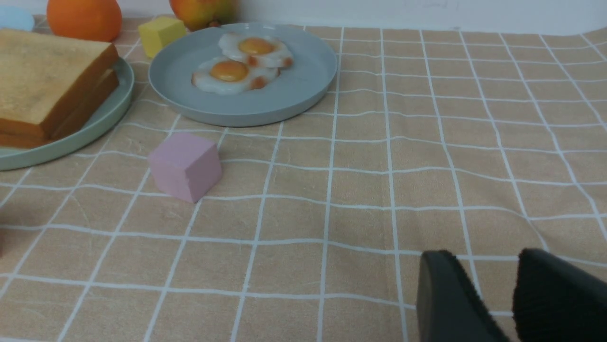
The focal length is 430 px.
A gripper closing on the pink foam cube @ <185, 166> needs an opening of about 5 centimetres.
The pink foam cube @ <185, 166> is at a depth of 30 centimetres.
